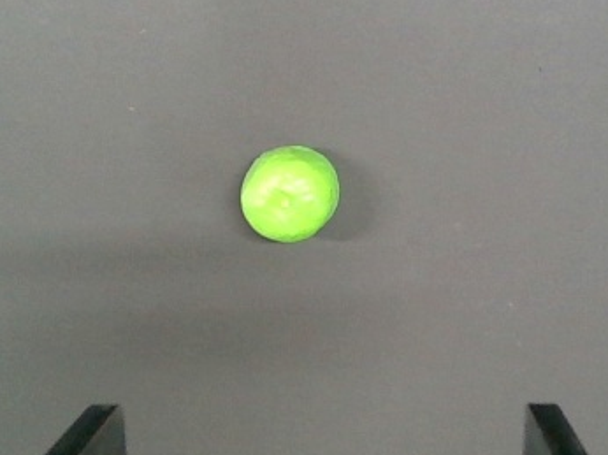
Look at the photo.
**Question:** How wide do my fingers need to spread to hold the apple, in meters? Answer in JSON.
**Answer:** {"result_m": 0.077}

**Question:** Depth of the apple from the viewer, in meters? Answer in JSON.
**Answer:** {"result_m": 0.510}

